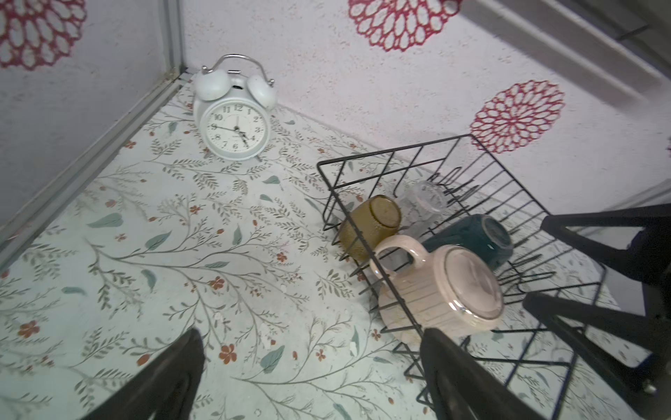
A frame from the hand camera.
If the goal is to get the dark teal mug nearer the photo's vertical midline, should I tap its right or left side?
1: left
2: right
2
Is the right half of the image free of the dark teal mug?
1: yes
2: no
2
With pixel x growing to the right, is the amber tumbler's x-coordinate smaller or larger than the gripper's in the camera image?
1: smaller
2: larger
2
